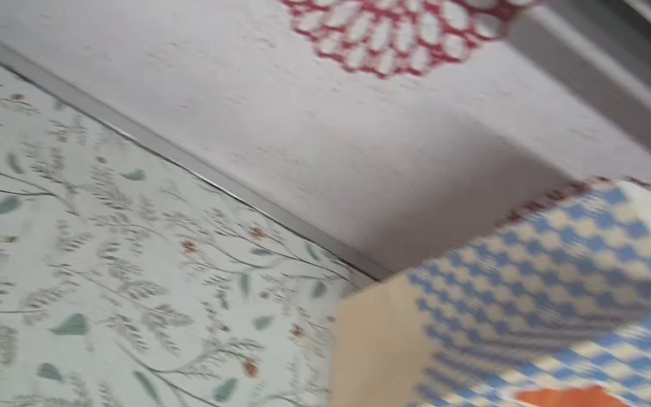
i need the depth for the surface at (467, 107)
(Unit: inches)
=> 19.4 in or so.
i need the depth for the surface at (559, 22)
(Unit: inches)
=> 17.1 in or so.
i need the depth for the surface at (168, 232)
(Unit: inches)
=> 17.4 in or so.
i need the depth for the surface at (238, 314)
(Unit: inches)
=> 17.7 in or so.
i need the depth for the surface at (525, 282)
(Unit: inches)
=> 16.1 in or so.
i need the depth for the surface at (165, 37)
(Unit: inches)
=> 17.2 in or so.
